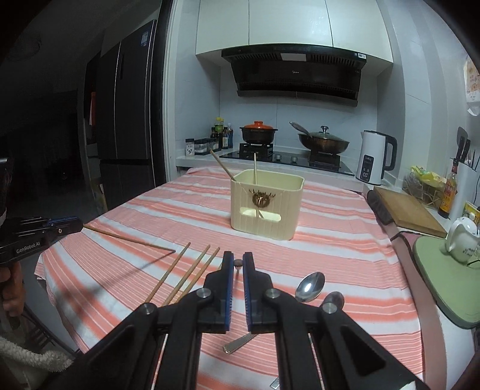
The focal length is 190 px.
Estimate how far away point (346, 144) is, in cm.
86.5
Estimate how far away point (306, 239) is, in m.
0.416
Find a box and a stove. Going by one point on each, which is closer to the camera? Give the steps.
Box: pixel (265, 209), depth ≈ 39.7 cm
Stove: pixel (322, 161), depth ≈ 96.5 cm
Comparison: 39.7 < 96.5
Answer: box
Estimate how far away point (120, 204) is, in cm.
141.2
